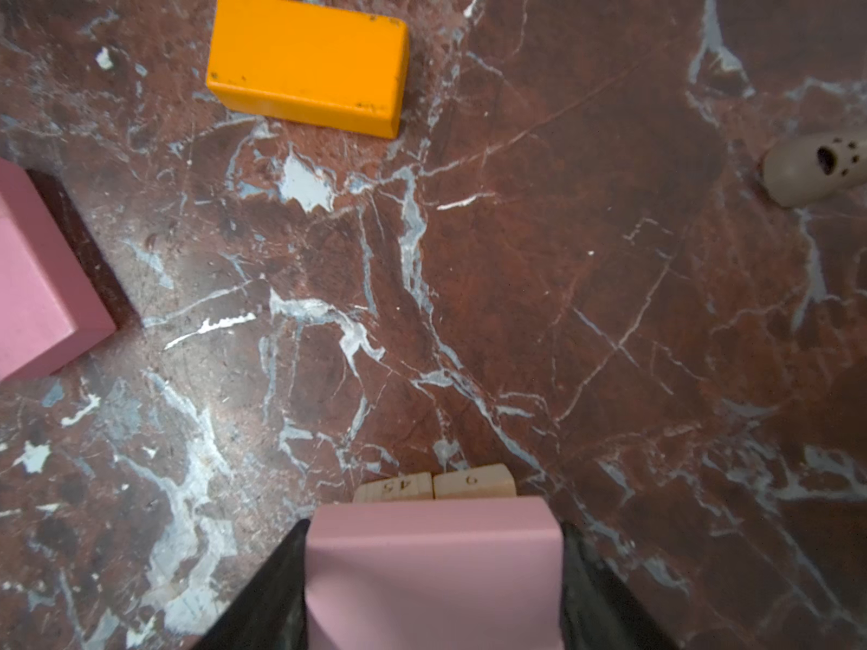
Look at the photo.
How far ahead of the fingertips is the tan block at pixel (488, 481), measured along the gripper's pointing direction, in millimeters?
19 millimeters

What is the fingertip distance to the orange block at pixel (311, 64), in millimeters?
131 millimeters

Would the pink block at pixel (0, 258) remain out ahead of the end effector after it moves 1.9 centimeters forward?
yes

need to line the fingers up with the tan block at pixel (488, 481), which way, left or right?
right

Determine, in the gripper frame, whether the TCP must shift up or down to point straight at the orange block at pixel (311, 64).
up

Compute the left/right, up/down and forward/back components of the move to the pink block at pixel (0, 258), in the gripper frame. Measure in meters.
left by 0.125 meters; up by 0.056 meters; forward by 0.045 meters

